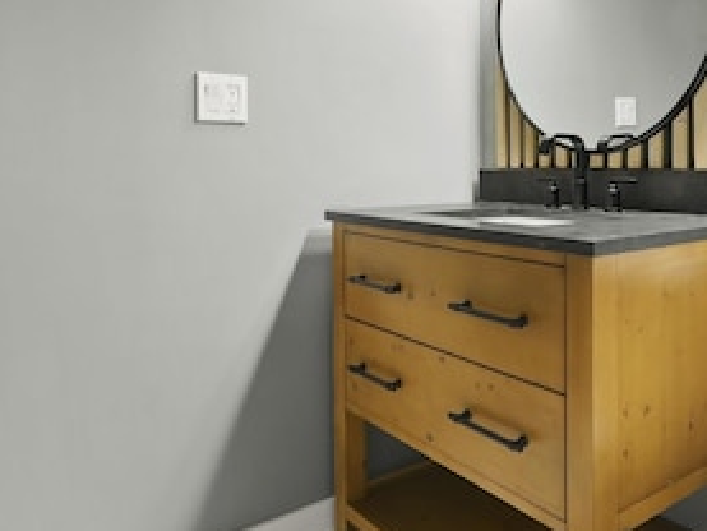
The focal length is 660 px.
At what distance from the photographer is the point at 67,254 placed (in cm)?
155

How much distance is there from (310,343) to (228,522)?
0.44m

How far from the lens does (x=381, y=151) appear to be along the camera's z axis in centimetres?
187

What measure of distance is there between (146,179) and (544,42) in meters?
1.06

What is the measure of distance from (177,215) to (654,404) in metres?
1.11

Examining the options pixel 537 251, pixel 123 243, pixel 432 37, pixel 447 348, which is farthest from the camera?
pixel 432 37

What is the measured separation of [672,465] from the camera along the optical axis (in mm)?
1169

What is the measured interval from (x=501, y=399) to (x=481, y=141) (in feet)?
3.39

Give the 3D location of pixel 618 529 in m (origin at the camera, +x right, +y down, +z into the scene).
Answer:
(0.44, 0.43, 1.10)

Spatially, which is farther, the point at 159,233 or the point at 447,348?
the point at 159,233

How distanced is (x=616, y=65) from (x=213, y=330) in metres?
1.17

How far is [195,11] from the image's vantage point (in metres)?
1.58

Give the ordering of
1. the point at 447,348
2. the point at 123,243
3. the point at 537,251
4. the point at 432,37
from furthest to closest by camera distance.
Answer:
the point at 432,37 > the point at 123,243 > the point at 447,348 > the point at 537,251

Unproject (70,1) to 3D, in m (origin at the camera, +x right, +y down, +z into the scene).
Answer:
(-0.57, -0.55, 1.47)

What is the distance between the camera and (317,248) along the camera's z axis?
6.02 feet

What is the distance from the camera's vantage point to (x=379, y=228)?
152cm

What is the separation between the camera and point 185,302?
1.68 m

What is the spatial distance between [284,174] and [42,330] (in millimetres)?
597

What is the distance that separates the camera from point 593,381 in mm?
1019

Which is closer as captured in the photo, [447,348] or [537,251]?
[537,251]

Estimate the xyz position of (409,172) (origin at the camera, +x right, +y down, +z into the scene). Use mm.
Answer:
(171, -274, 1920)

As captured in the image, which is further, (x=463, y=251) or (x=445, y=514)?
(x=445, y=514)

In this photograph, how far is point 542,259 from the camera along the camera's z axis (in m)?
1.09
